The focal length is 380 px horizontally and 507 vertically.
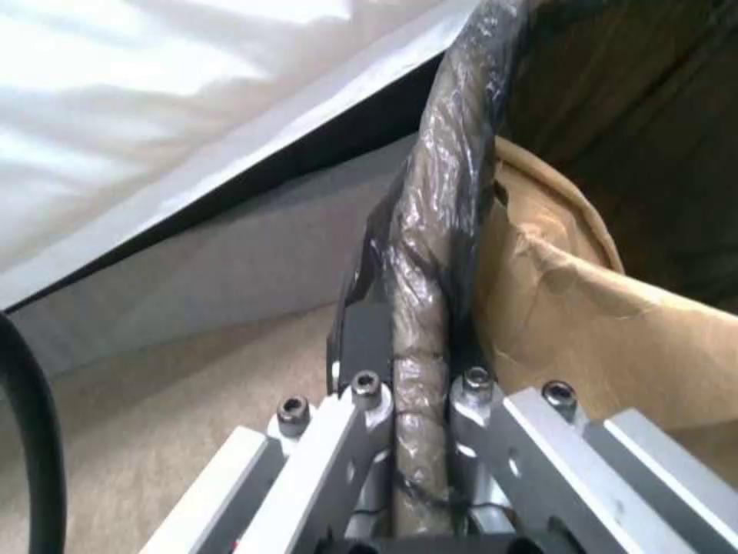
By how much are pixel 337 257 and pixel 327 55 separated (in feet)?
0.87

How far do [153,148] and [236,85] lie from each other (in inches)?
3.82

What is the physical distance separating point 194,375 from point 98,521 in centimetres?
19.9

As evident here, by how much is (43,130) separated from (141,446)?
40.6 centimetres

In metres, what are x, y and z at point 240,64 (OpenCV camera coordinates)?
(-0.124, -0.154, 0.360)

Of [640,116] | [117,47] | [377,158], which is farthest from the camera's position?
[377,158]

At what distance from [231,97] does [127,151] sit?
0.359 ft

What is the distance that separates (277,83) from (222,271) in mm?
280

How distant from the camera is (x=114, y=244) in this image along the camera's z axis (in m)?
0.43

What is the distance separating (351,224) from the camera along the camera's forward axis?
1.886ft

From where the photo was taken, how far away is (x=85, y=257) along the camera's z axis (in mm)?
427

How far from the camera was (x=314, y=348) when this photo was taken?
63.8 centimetres

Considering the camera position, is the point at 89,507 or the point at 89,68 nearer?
the point at 89,68

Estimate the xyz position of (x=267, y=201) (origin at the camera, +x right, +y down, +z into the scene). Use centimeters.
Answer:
(-14.6, -8.3, 54.0)

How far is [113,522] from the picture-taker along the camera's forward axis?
0.54m

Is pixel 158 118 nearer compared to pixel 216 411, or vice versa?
pixel 158 118

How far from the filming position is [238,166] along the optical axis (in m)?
0.43

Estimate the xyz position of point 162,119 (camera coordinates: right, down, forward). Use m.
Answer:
(-0.200, -0.116, 0.363)

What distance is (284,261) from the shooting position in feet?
1.97

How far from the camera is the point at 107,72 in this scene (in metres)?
0.33

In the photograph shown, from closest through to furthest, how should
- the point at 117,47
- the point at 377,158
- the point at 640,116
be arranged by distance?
the point at 640,116 < the point at 117,47 < the point at 377,158

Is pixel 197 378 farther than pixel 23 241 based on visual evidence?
Yes

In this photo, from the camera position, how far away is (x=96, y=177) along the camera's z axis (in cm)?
37.2
